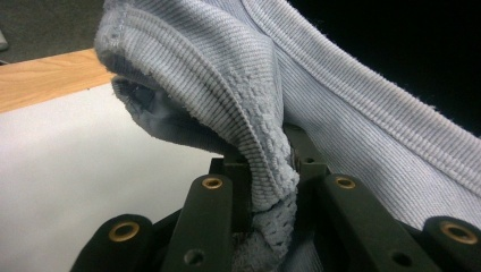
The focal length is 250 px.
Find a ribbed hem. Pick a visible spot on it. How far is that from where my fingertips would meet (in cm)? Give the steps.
Where the fingertips would meet: at (261, 152), depth ≈ 11.4 cm
Ribbed hem: at (438, 141), depth ≈ 8.3 cm
Forward = object depth - fingertip depth = 8.3 - 11.4 = -3.1 cm
Right of the fingertips ≈ 5.8 cm
Down from the fingertips ≈ -0.6 cm
Straight-line distance = sqrt(forward^2 + right^2 + down^2) = sqrt((-3.1)^2 + 5.8^2 + (-0.6)^2) = 6.6 cm
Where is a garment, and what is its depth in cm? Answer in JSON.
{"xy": [230, 70], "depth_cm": 8.3}
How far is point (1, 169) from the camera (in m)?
0.229
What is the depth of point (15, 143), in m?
0.246
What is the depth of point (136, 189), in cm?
25.8
